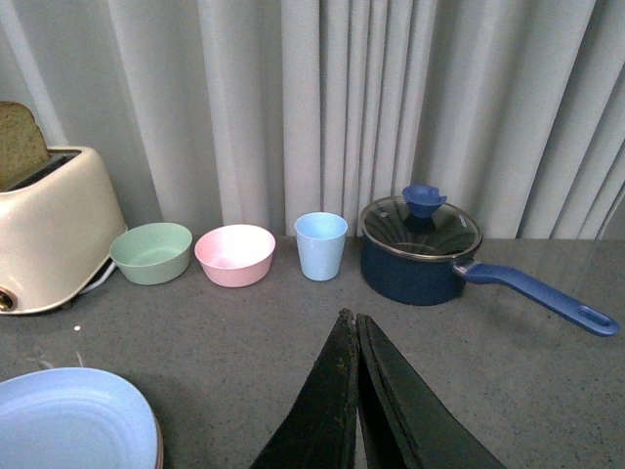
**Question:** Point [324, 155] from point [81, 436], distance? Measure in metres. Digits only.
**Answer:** 0.457

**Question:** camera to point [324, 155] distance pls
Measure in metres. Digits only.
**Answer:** 0.599

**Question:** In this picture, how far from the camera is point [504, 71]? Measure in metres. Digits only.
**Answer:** 0.554

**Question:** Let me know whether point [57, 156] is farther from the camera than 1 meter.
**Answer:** no

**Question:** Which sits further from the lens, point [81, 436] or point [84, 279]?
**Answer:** point [84, 279]

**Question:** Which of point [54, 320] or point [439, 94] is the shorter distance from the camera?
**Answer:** point [54, 320]

